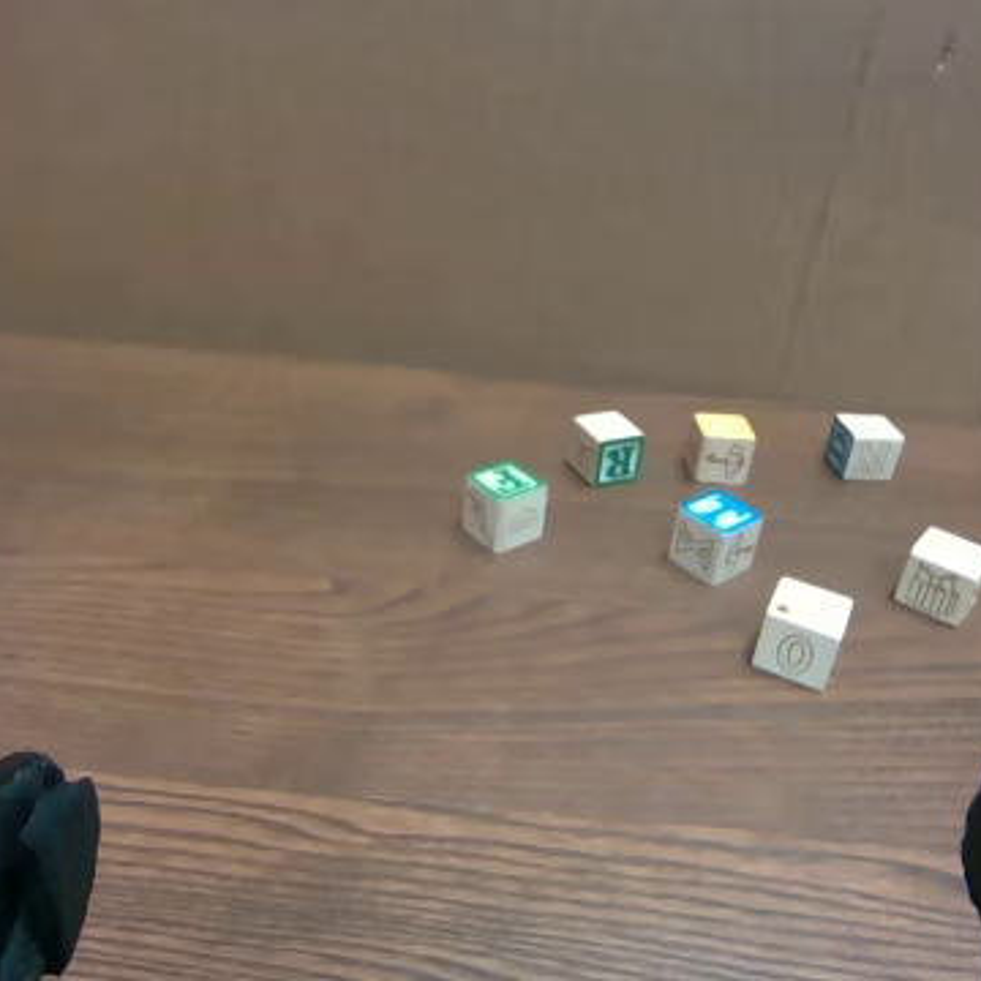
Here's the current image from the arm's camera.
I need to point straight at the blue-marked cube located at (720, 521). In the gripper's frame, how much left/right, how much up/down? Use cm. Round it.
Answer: right 10 centimeters, then down 12 centimeters
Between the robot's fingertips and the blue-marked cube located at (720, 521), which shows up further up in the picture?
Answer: the blue-marked cube located at (720, 521)
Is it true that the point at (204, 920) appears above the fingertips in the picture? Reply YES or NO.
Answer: NO
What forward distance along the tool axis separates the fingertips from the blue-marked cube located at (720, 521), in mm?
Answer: 296 millimeters
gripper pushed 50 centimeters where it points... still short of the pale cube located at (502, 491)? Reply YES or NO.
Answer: NO
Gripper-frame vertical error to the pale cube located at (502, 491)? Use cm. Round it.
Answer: down 11 centimeters
